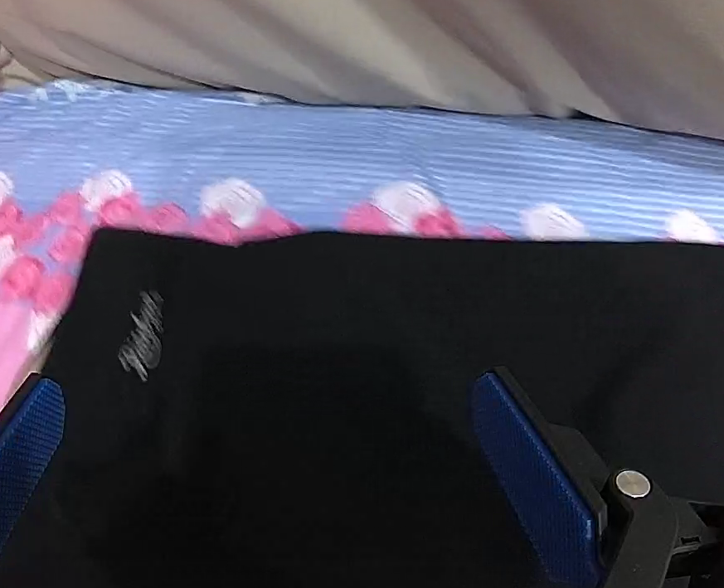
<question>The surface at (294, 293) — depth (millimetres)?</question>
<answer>I'd estimate 243 millimetres.</answer>
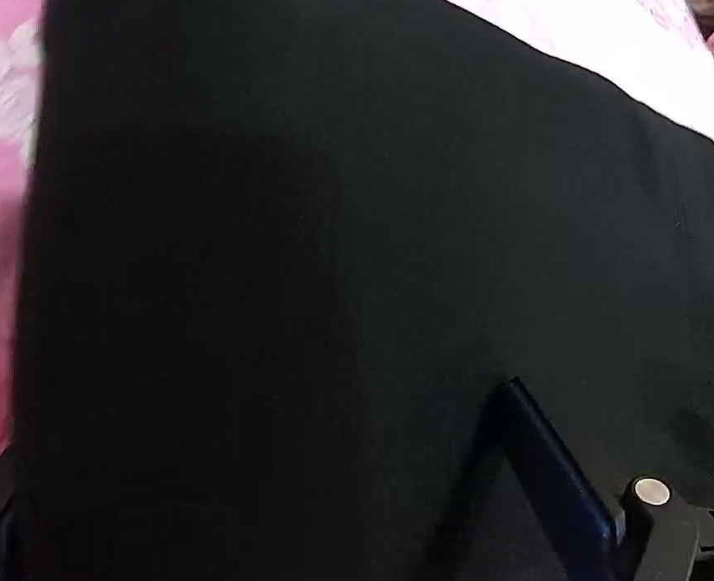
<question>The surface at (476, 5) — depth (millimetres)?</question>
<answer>I'd estimate 235 millimetres.</answer>
